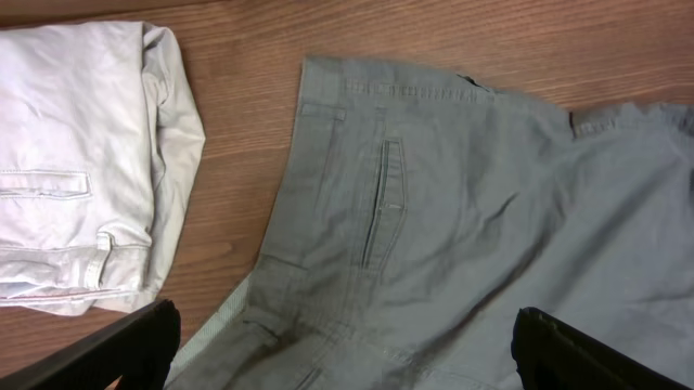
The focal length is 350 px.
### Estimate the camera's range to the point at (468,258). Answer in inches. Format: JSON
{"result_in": 14.2}

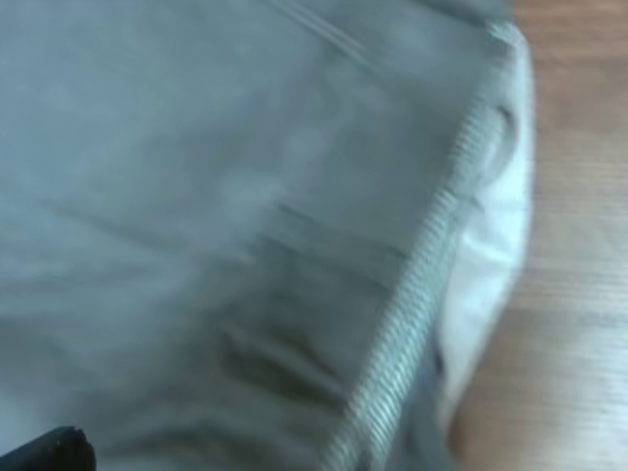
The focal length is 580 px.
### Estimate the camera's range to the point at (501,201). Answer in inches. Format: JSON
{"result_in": 9.6}

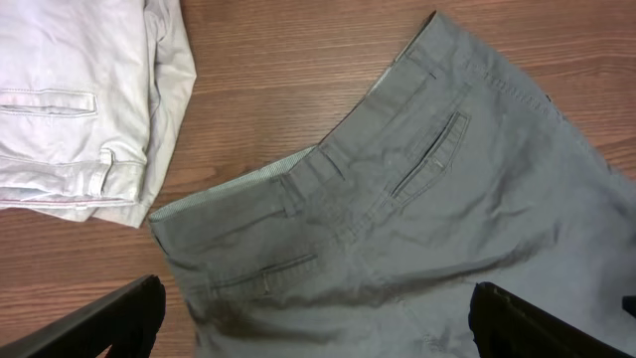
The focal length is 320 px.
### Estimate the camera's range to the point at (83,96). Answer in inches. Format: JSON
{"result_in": 12.1}

